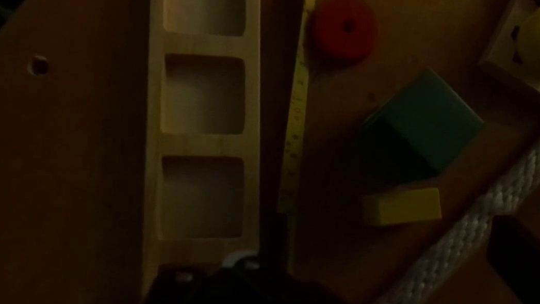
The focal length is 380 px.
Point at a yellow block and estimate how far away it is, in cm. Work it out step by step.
Position in the image: (403, 206)
Opposite edges: (362, 211), (440, 202)
Size in the image = √((440 − 362)² + (211 − 202)²) = 79 px
Physical size ≈ 3.9 cm
Depth = focal length × physical size / size in the image = 380 × 3.9 / 79 = 18.8 cm
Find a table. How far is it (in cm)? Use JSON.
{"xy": [86, 144], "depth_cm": 18.8}
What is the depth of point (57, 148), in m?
0.186
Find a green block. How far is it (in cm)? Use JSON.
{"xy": [425, 124], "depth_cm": 15.1}
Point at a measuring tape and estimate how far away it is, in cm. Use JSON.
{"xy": [294, 118], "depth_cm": 20.2}
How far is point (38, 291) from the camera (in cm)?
17.8
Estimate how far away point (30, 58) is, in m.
0.187
